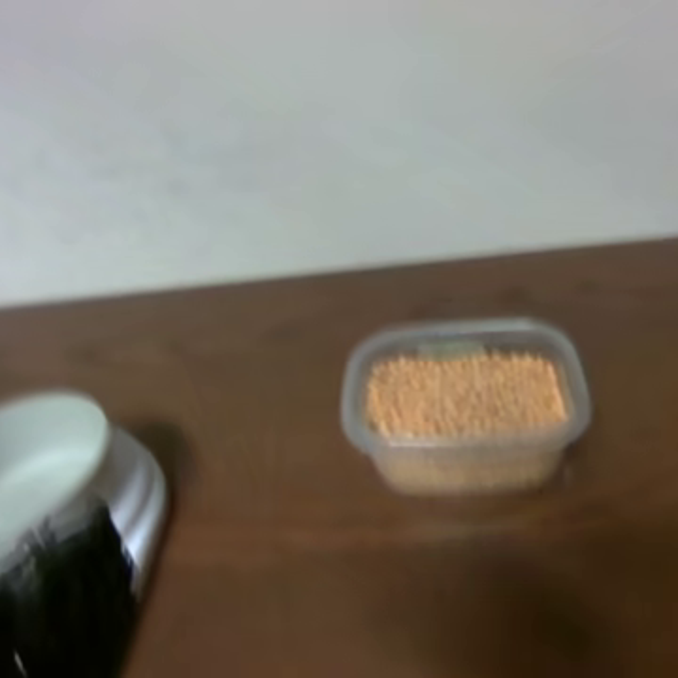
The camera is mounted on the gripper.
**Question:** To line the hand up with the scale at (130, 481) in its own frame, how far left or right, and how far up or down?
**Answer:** You'd move 19.3 cm to the left and 18.7 cm down.

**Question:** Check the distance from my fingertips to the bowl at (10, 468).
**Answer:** Distance is 42.5 cm.

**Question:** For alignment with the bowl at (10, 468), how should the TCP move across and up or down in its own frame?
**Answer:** In the gripper's own frame, pointing the fingers straight at the bowl at (10, 468) calls for a shift of 27.8 cm to the left and 18.2 cm down.

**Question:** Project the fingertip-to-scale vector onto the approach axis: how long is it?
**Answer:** That'd be 25.8 cm.

